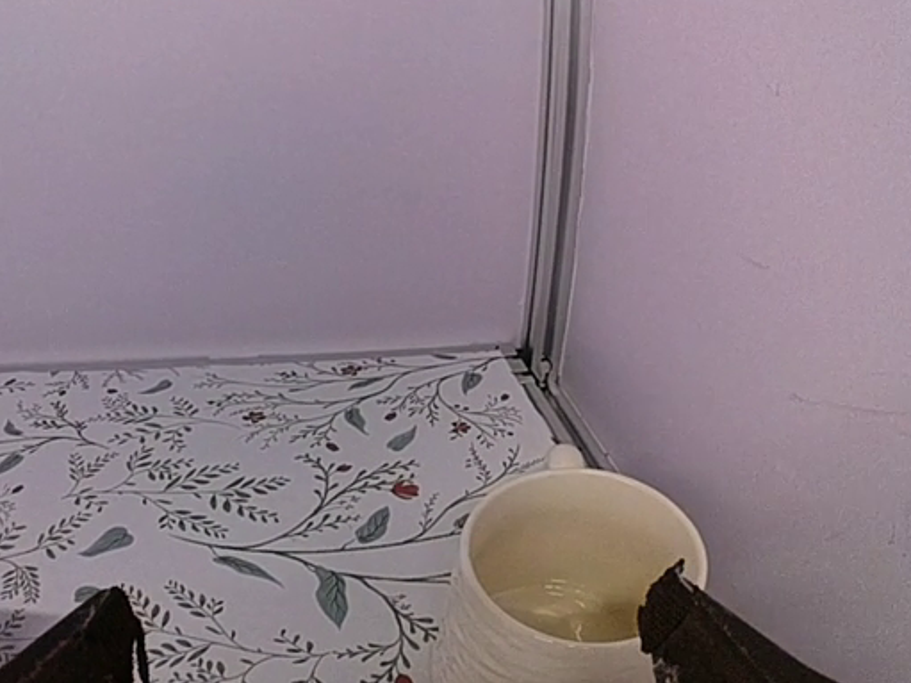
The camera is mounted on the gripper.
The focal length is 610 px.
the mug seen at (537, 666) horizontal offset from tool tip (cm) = 4.6 right
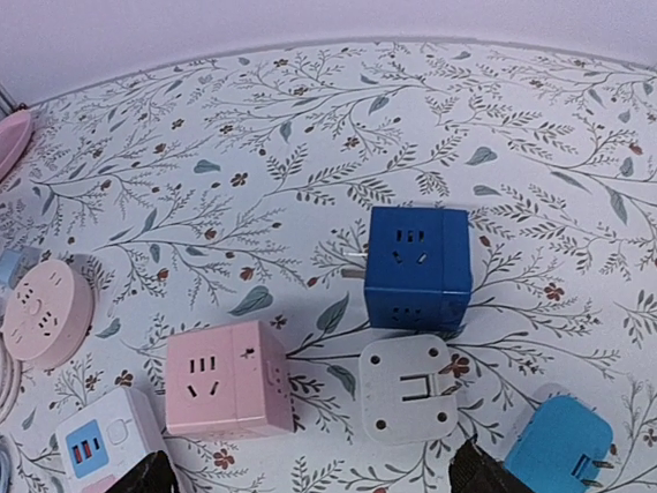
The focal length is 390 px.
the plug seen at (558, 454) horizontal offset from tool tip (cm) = 14.3 right
